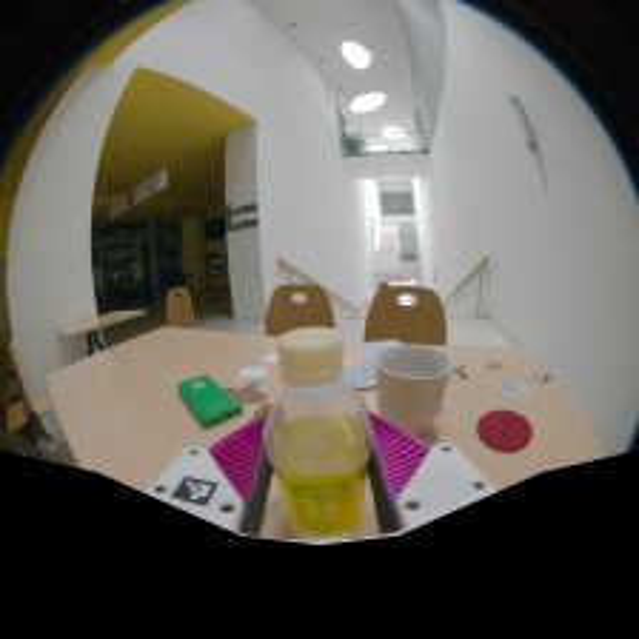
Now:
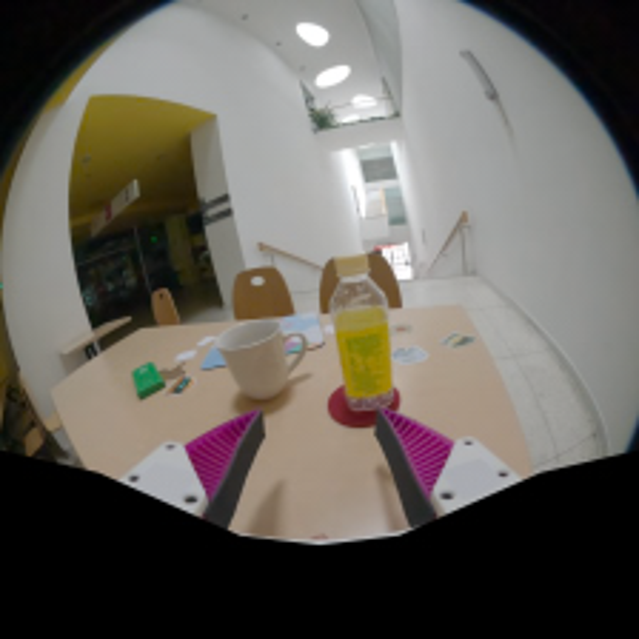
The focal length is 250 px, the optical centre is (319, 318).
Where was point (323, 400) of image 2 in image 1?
[473, 432]
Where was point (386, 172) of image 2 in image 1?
[404, 207]
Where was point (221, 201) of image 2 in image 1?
[248, 209]
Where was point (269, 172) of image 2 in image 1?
[297, 190]
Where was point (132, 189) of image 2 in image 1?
[160, 179]
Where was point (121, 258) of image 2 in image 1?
[132, 248]
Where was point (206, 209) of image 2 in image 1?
[231, 215]
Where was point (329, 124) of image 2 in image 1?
[358, 150]
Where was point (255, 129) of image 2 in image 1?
[290, 143]
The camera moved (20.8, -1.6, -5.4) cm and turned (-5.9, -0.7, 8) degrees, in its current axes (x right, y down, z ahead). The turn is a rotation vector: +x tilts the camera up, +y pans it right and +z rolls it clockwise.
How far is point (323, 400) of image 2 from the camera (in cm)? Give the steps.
Same point in image 1: (473, 432)
Lens distortion: too large to triangulate
Depth ≈ 31.0 cm
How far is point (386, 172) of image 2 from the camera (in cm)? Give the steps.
Same point in image 1: (404, 207)
Lens distortion: too large to triangulate
Depth ≈ 669.6 cm
